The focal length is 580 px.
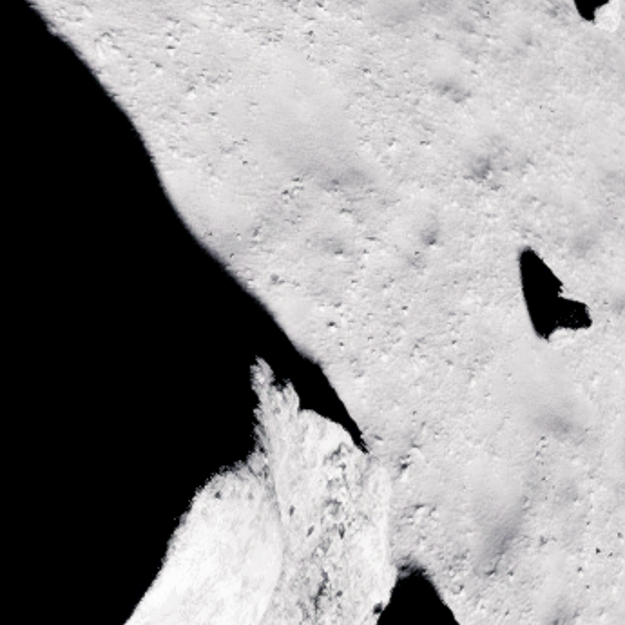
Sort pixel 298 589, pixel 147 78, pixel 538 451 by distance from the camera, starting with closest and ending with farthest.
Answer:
pixel 298 589, pixel 147 78, pixel 538 451

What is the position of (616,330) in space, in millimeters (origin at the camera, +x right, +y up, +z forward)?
(4279, -197, 8365)

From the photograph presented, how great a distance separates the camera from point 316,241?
5560 mm

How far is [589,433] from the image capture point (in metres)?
7.50

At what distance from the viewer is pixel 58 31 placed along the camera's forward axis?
446cm

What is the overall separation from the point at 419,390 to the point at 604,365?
3493 millimetres

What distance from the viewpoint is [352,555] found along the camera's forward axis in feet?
15.2

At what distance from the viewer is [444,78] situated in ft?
23.5

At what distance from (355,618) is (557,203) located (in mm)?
5919

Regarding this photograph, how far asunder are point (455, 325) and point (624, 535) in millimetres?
3556

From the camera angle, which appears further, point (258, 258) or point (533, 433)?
point (533, 433)

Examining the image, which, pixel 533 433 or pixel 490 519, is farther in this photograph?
pixel 533 433

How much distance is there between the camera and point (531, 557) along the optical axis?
21.2 ft

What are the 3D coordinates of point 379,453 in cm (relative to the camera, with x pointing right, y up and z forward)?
(61, -126, 554)

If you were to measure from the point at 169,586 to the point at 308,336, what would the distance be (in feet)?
11.5

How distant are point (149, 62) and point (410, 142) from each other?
309 centimetres

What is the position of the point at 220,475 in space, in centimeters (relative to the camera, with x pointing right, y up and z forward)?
(-31, -53, 199)

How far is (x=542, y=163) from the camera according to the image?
8.02m

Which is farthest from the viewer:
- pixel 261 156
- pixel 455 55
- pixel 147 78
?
pixel 455 55

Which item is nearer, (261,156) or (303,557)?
(303,557)

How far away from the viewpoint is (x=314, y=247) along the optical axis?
5.54m

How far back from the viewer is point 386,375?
5.76 m

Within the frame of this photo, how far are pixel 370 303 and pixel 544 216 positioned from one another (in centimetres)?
345
